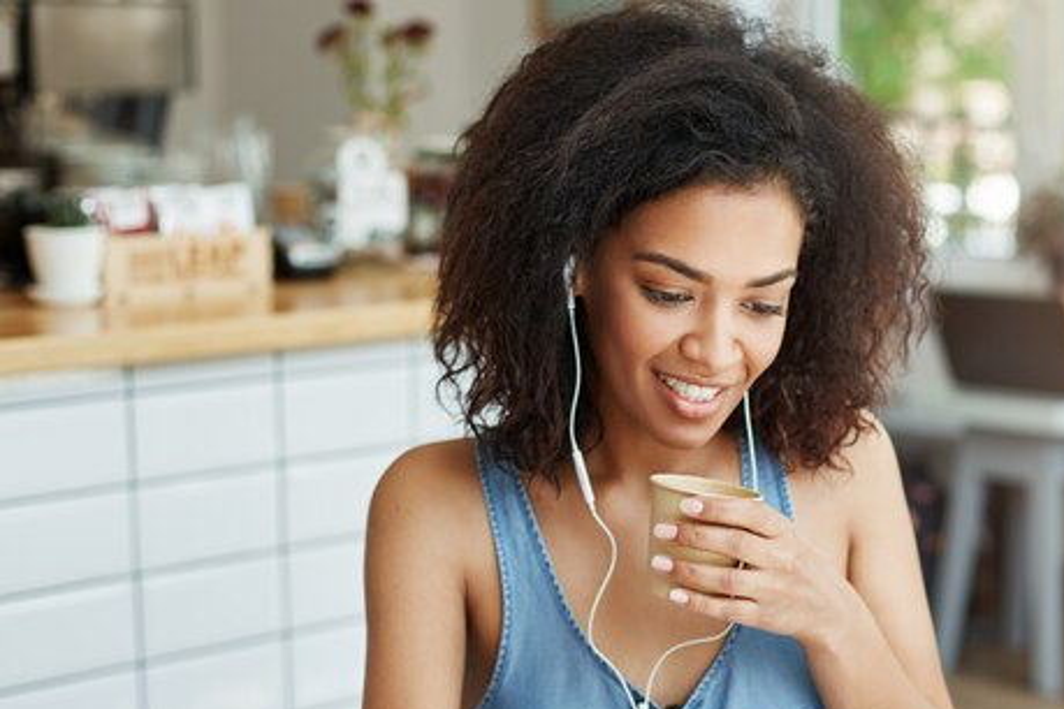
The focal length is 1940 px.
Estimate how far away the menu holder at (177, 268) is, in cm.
286.7
